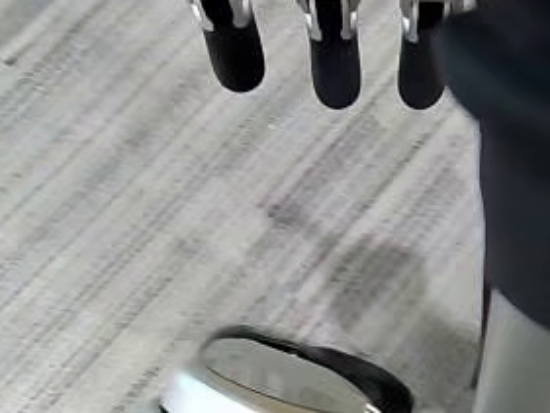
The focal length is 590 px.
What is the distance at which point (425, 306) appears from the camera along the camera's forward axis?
0.512 metres

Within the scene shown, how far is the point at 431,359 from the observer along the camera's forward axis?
0.496 meters

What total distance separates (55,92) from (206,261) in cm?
22.4

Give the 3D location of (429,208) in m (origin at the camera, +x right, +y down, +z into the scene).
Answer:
(0.145, 0.001, 0.542)

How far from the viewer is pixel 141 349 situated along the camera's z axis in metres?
0.546

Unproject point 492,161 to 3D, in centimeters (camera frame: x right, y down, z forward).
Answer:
(2.4, -0.5, 6.2)

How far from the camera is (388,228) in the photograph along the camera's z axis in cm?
54.2

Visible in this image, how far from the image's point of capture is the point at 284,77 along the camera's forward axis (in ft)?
1.991

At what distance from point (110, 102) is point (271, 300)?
250 mm

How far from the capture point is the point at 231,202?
0.574 metres

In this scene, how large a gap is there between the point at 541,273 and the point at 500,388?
25 mm

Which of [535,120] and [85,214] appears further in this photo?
[85,214]

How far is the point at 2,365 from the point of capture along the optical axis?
1.851 ft

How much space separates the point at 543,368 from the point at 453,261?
1.549ft

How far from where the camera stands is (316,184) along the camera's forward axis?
566mm

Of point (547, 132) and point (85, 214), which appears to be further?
point (85, 214)

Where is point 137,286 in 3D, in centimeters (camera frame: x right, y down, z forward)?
(-11.7, 7.2, 56.4)

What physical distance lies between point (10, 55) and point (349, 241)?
0.375 meters

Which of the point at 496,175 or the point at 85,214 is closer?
the point at 496,175

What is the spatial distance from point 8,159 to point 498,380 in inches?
24.00

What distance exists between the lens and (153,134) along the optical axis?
0.608m
